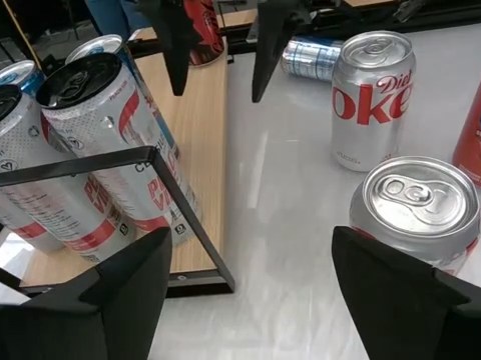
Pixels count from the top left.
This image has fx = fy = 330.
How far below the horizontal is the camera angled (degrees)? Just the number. 48
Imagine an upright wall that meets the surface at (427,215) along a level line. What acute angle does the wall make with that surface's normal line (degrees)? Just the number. 3
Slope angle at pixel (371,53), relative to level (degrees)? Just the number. 6
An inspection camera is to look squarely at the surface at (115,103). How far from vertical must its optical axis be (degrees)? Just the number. 87
